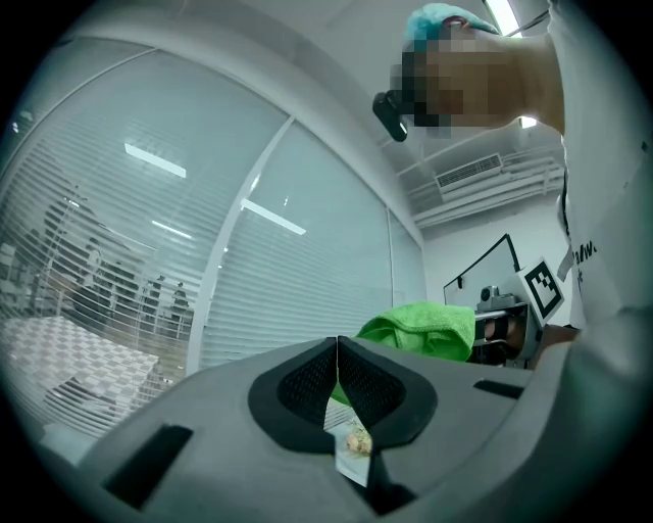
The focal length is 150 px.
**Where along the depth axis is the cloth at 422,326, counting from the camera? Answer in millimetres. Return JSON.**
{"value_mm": 120}

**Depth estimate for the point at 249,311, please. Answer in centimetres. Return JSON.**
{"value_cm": 43.9}

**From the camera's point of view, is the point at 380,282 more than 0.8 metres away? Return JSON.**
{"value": true}

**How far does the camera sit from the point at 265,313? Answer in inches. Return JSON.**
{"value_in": 18.7}

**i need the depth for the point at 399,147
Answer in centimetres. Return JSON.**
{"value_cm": 161.4}

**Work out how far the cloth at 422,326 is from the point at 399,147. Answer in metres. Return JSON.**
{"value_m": 2.269}

